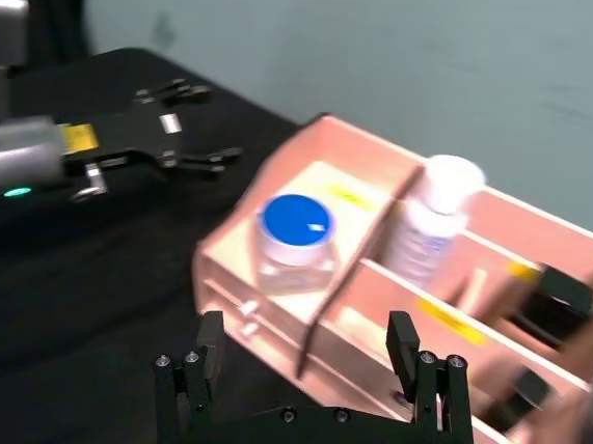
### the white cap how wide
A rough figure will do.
36 mm.

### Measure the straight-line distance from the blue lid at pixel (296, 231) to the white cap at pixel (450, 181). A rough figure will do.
105 mm.

